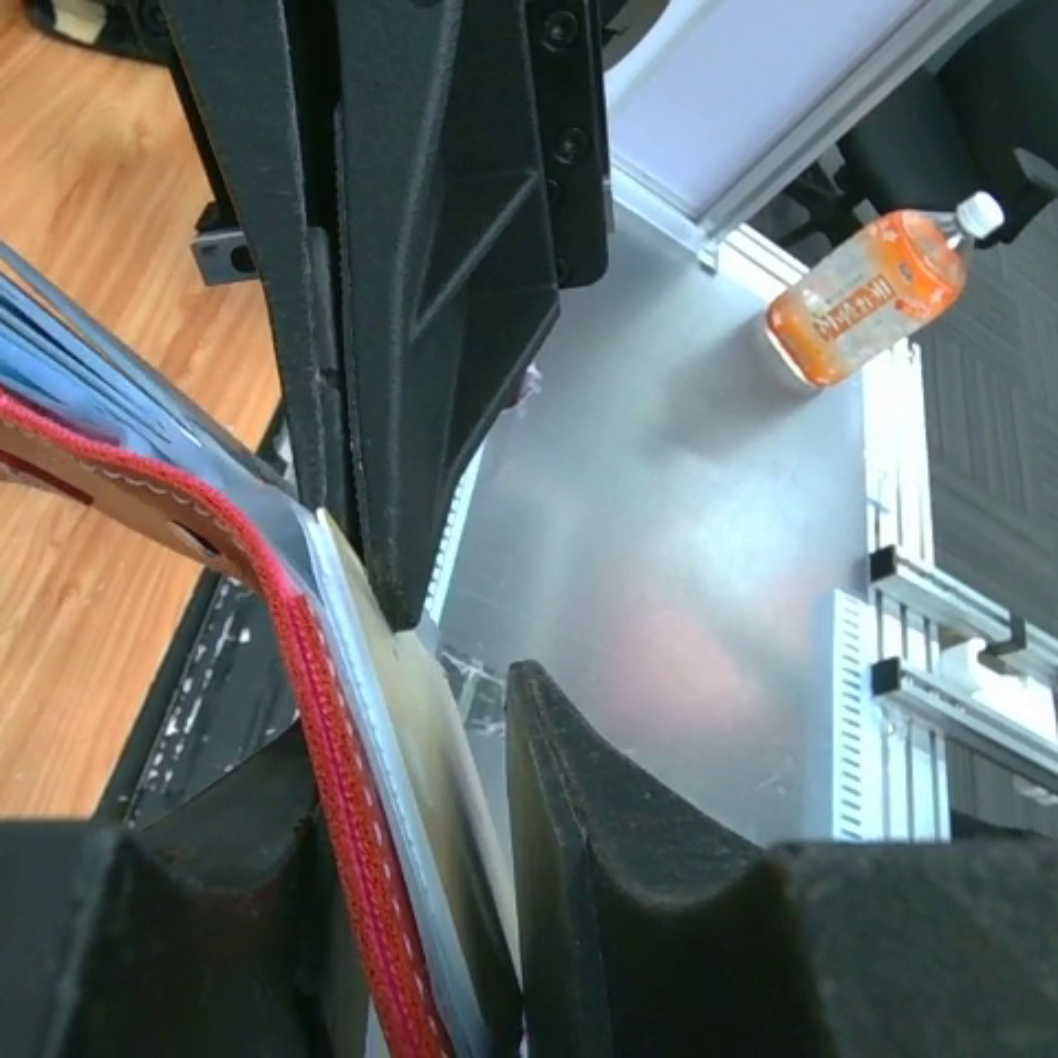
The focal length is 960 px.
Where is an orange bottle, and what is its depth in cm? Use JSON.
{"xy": [880, 287], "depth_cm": 77.9}
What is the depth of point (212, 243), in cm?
17.6
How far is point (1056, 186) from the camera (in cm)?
193.2
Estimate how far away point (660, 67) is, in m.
0.798
